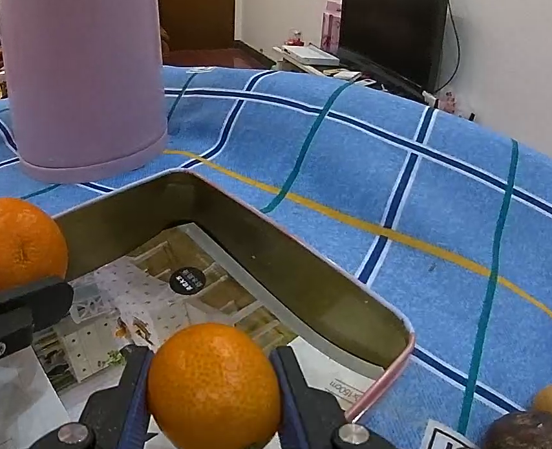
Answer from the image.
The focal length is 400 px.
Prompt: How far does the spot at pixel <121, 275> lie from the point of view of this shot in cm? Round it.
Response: 20 cm

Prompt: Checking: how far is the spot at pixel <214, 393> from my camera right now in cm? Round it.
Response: 9 cm

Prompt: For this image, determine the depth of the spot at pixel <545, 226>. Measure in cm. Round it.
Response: 24 cm

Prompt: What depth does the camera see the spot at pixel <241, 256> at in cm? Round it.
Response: 21 cm

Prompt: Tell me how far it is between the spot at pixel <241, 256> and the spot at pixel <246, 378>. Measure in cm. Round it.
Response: 12 cm

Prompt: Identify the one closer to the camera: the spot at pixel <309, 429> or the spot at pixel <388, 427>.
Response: The spot at pixel <309, 429>

